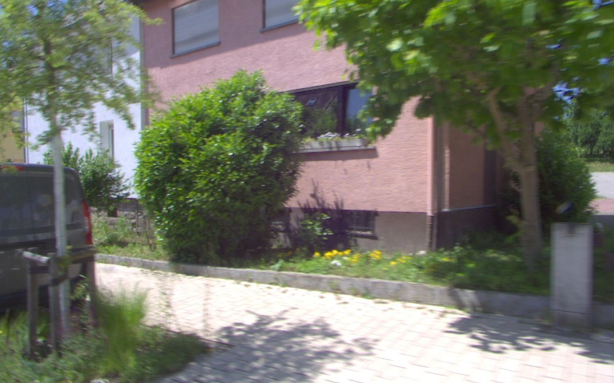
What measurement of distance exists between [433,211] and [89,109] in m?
5.58

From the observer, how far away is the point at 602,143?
69062 millimetres

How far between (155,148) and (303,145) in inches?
112

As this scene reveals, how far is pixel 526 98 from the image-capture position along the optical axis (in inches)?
195

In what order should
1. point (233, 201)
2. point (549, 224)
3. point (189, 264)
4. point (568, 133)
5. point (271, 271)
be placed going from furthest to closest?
point (549, 224)
point (189, 264)
point (233, 201)
point (271, 271)
point (568, 133)

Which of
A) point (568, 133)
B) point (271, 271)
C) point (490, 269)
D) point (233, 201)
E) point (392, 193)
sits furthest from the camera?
point (392, 193)

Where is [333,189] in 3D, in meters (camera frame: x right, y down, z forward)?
(0.56, -0.04, 9.12)

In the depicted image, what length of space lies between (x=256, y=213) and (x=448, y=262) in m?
3.21

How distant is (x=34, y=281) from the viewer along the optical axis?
4051 mm

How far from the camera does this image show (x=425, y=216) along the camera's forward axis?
7.79m

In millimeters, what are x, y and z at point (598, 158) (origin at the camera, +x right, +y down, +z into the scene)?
(50839, -5473, 73687)

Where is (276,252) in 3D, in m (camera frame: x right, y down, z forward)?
(-0.57, 1.11, 8.17)

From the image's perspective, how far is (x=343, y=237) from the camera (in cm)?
891

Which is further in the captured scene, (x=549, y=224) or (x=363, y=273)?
(x=549, y=224)

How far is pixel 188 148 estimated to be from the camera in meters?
7.50

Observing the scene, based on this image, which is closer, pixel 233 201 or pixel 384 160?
pixel 233 201

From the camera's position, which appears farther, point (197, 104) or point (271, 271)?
point (197, 104)

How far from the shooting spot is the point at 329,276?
6.03 meters

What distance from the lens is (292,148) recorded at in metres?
7.84

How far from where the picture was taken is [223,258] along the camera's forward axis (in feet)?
25.6

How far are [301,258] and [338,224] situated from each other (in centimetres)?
216

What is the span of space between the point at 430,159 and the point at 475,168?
1634mm

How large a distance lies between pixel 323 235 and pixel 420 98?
300cm
